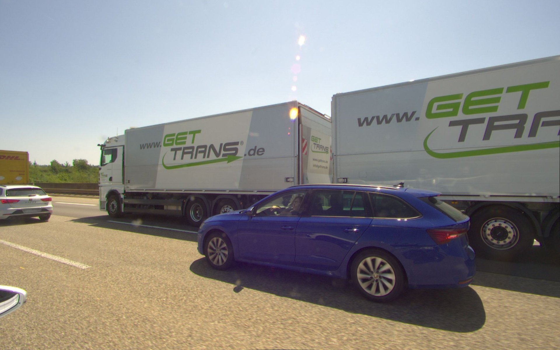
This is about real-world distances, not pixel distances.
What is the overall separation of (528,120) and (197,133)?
28.7 feet

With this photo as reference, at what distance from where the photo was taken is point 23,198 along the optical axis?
10.6 meters

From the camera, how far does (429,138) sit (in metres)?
6.07

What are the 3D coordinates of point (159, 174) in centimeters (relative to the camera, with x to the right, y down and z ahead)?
(-454, -21, 1079)

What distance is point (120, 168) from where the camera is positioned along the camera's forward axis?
40.2 ft

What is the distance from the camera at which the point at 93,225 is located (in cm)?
1008

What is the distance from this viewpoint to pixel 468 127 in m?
5.69

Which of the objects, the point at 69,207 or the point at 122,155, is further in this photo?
the point at 69,207

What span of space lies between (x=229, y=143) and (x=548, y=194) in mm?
7606

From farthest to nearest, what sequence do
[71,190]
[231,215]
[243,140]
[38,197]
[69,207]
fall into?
[71,190] > [69,207] > [38,197] > [243,140] > [231,215]

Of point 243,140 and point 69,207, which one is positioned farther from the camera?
point 69,207

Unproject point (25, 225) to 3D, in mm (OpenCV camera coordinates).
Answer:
(-8875, 1510, 9973)

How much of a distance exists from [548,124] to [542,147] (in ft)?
1.26

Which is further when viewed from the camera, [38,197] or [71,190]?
[71,190]

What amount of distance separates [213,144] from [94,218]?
21.4 feet

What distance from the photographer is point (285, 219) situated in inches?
169

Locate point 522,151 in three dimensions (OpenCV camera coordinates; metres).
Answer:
(4.45, -0.50, 5.26)

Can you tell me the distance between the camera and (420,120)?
610cm

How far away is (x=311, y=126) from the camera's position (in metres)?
7.91

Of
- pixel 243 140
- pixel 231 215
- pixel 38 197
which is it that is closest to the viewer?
pixel 231 215

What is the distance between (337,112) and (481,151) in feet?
10.3

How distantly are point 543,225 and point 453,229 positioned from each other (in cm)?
377

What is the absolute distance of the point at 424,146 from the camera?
6126 mm
